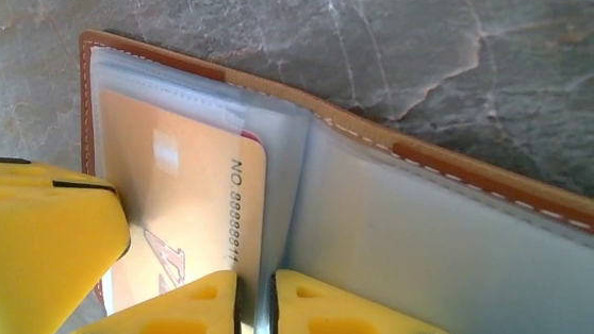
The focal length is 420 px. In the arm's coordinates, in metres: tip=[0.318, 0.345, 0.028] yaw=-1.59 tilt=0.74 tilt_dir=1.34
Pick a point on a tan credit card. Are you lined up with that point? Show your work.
Tan credit card: pixel (179, 201)
Where the gripper would land if lowered straight down: (259, 290)
Gap right in the image ≈ -0.021 m
Gap up in the image ≈ 0.017 m
Image right, in the arm's axes = (cos(yaw), sin(yaw)) = (cos(-1.59), sin(-1.59)) = (-0.019, -1.000)
Image up, in the arm's axes = (-sin(yaw), cos(yaw)) = (1.000, -0.019)
Move = gap right × image right + gap up × image up = -0.021 × (-0.019, -1.000) + 0.017 × (1.000, -0.019) = (0.017, 0.021) m
Goal = tip + move = (0.318, 0.345) + (0.017, 0.021) = (0.335, 0.366) m
Distance to move = √(0.017² + 0.021²) = 0.027 m
Lined up (within 0.02 m)? 0.027 ≥ 0.02, so no
